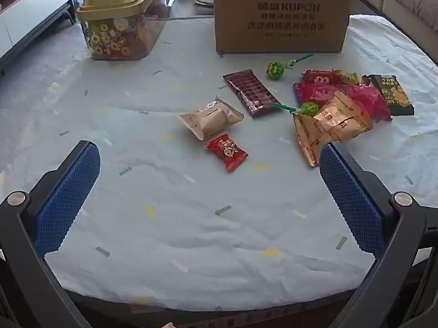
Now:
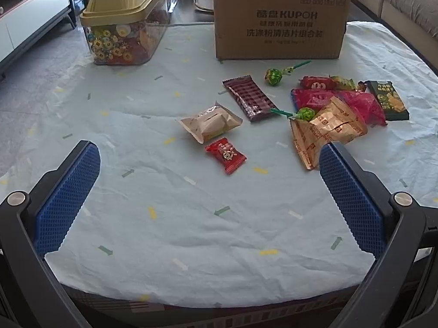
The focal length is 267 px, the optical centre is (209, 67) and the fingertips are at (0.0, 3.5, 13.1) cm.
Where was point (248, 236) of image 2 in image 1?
[249, 236]
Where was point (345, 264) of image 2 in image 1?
[349, 265]
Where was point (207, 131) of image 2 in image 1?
[207, 127]
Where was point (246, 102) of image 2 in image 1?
[248, 97]
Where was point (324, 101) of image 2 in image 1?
[327, 96]
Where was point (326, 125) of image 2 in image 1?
[330, 120]
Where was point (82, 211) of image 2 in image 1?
[81, 211]
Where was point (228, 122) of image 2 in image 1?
[229, 117]
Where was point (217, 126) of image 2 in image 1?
[217, 122]
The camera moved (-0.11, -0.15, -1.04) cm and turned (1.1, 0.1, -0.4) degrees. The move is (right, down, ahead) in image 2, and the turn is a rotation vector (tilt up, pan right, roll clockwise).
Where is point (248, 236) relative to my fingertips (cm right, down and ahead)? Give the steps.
Match in image 1: (249, 236)
Lens distortion: too large to triangulate
Depth by eye ~ 20.1 cm
Right of the camera ~ 3.5 cm
Down from the camera ~ 15.0 cm
Offset = (right, down, depth) - fingertips = (3.5, 15.0, 20.1) - (0.0, 3.5, 13.1) = (3.5, 11.5, 7.0) cm
Between the fingers? no
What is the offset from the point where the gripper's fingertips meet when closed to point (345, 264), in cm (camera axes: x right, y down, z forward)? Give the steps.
Match in image 1: (349, 265)
Lens distortion: too large to triangulate
Depth by eye ~ 16.1 cm
Right of the camera ~ 11.8 cm
Down from the camera ~ 17.1 cm
Offset = (right, down, depth) - fingertips = (11.8, 17.1, 16.1) - (0.0, 3.5, 13.1) = (11.8, 13.6, 3.0) cm
Between the fingers? no
